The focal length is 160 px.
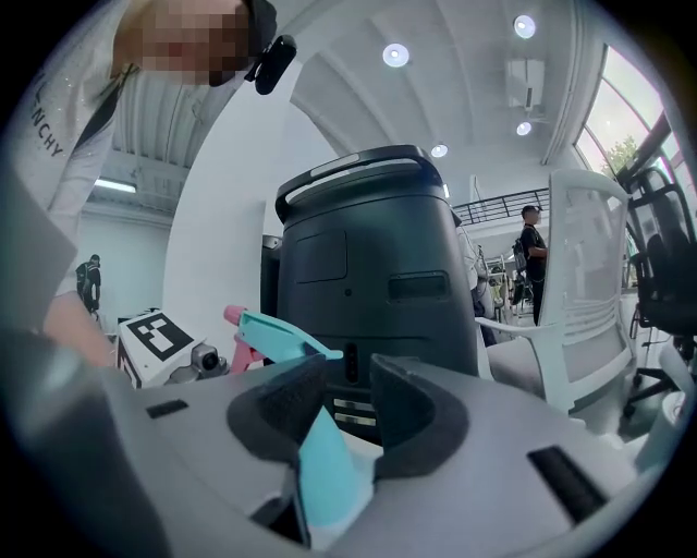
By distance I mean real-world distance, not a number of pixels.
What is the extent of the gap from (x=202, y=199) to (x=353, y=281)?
422 mm

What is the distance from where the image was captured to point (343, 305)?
356 mm

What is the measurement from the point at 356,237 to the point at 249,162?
16.66 inches

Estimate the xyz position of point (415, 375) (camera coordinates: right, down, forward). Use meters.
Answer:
(0.033, 0.047, 0.068)

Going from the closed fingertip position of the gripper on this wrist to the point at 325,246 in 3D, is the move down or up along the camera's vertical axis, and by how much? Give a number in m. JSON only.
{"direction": "up", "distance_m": 0.128}

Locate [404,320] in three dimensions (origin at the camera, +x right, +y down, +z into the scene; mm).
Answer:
(113, 86, 308)

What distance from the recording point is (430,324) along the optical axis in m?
0.29

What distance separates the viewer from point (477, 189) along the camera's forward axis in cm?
419.5

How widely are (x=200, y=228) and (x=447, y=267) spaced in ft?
1.83

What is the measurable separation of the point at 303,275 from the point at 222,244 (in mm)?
220

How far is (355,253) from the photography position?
362 millimetres

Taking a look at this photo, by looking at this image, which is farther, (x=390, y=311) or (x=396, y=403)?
(x=390, y=311)

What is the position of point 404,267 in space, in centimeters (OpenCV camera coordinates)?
(11.7, -2.0, 32.4)

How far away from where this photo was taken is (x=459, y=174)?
4.21 m

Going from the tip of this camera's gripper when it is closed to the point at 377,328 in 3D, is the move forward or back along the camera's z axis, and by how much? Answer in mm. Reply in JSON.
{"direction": "forward", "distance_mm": 216}

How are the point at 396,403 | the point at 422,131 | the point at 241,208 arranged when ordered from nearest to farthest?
the point at 396,403 → the point at 241,208 → the point at 422,131

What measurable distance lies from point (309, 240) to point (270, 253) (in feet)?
1.45

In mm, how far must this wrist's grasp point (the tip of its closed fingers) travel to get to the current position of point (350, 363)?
265

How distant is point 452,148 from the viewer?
3.66 m

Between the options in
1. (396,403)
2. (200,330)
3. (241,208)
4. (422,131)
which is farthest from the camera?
(422,131)

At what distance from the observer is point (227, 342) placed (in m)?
0.33

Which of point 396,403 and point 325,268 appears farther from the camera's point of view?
point 325,268

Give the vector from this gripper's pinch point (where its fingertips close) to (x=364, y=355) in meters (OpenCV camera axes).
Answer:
(0.043, 0.112, 0.218)

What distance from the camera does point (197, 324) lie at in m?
0.28

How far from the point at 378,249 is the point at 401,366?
29.1 centimetres

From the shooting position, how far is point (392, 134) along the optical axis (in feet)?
12.73

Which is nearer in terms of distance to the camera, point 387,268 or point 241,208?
point 387,268
